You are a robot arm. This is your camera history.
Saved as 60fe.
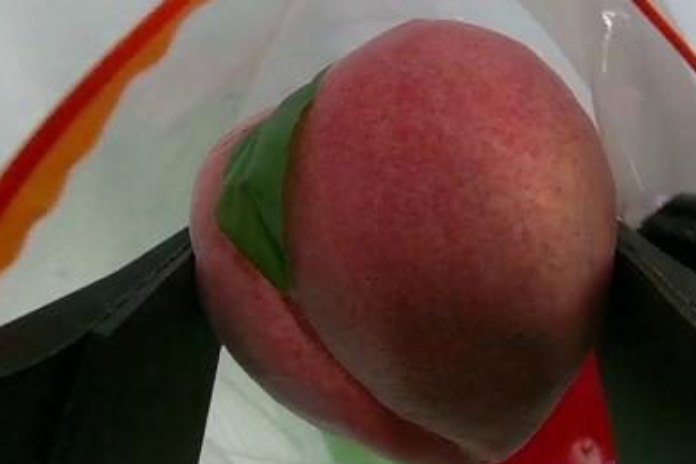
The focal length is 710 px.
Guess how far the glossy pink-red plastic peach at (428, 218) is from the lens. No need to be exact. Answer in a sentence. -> The distance from the camera to the glossy pink-red plastic peach at (428, 218) is 4 inches.
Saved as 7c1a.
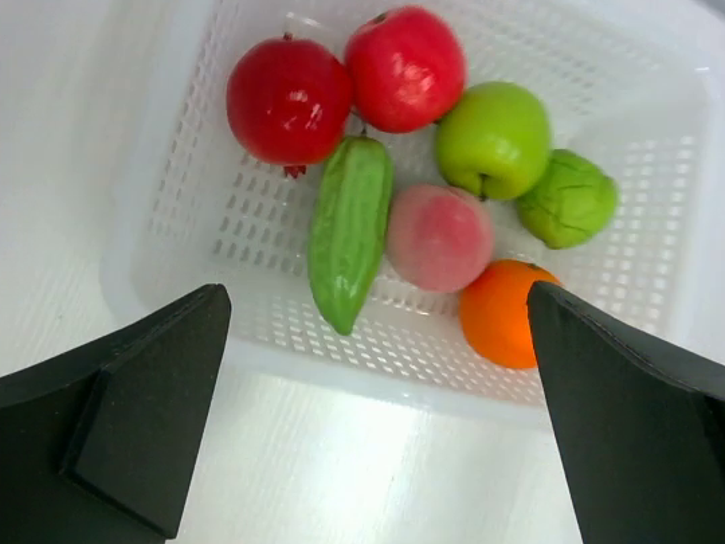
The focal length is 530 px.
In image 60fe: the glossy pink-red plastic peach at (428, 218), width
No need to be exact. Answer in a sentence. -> The real-world width of the glossy pink-red plastic peach at (428, 218) is close to 3 inches.
